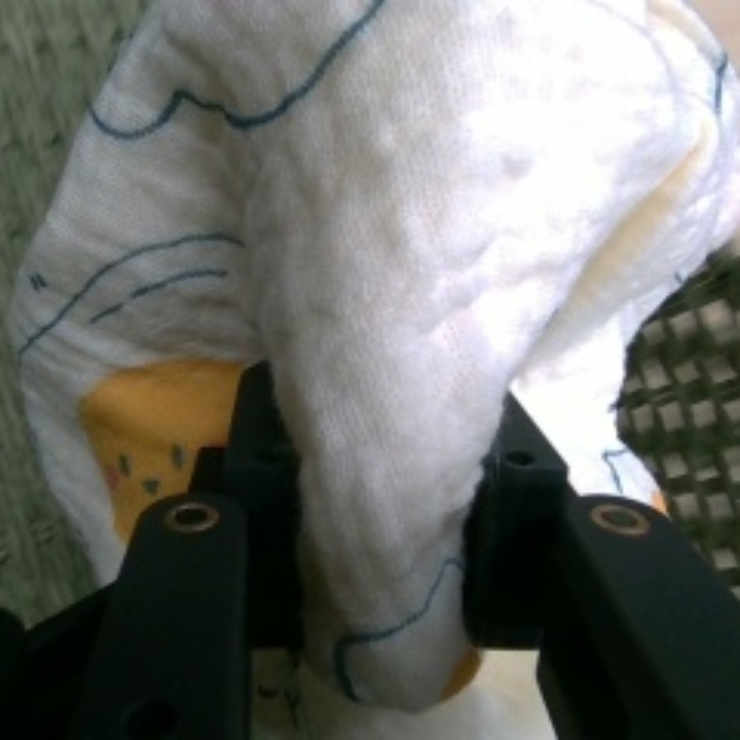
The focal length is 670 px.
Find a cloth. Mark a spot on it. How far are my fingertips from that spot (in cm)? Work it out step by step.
Where the fingertips would meet: pixel (362, 414), depth ≈ 11.4 cm
Cloth: pixel (399, 192), depth ≈ 7.3 cm
Ahead = object depth − fingertip depth = 7.3 − 11.4 = -4.1 cm
Right of the fingertips ≈ 0.1 cm
Down from the fingertips ≈ -2.7 cm
Total distance = √(ahead² + right² + down²) = √((-4.1)² + 0.1² + (-2.7)²) = 4.9 cm
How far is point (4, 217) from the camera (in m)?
0.173
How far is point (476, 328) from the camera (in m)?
0.076
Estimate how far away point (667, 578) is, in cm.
6.3
